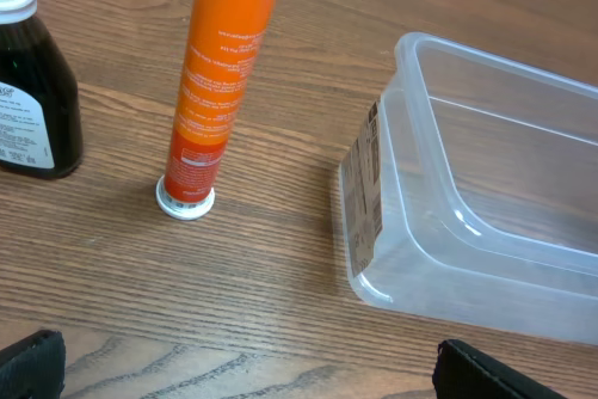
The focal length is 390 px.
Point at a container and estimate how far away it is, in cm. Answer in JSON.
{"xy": [503, 240], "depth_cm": 14.4}
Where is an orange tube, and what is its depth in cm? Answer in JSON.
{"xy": [229, 22], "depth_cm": 12.8}
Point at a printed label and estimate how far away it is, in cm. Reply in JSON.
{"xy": [362, 159], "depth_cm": 22.9}
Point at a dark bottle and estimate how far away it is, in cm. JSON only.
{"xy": [12, 78], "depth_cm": 15.7}
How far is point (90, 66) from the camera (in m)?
0.269
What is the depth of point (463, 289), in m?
0.193
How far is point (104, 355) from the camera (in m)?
0.177
